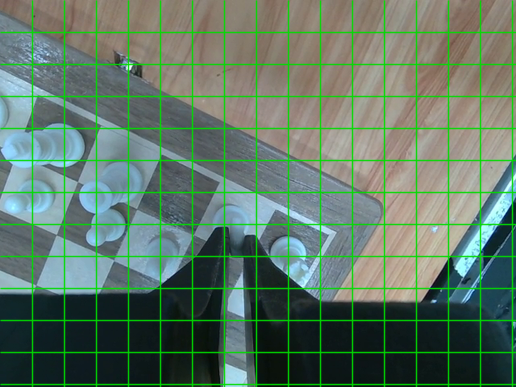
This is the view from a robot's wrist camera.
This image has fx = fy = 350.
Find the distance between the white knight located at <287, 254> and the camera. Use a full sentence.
The white knight located at <287, 254> lies at roughly 171 mm from the camera.

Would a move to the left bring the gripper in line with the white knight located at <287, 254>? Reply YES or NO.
NO

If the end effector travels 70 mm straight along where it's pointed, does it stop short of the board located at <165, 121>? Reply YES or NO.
NO

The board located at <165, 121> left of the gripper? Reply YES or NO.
YES

